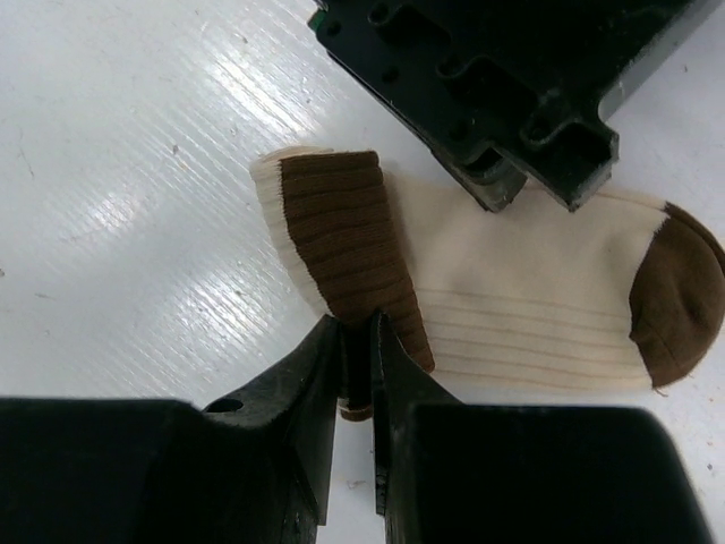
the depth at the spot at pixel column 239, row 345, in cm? 17.5 centimetres
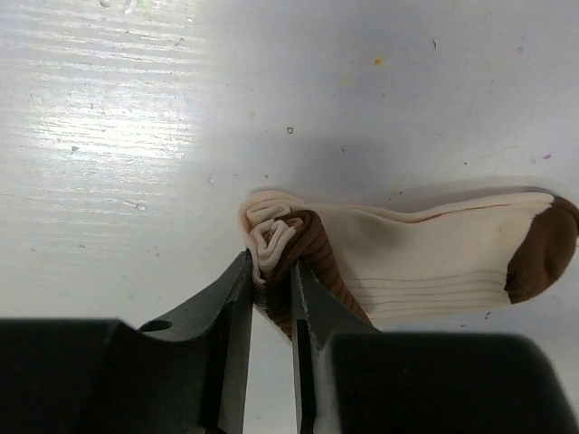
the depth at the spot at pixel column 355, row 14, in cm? 12.8 centimetres
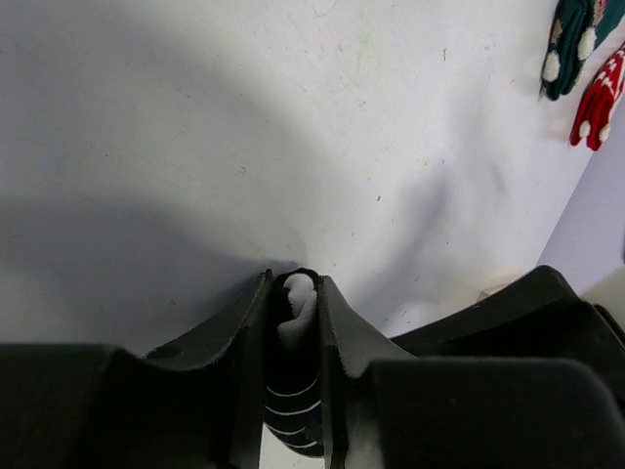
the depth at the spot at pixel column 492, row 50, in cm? 21.8 centimetres
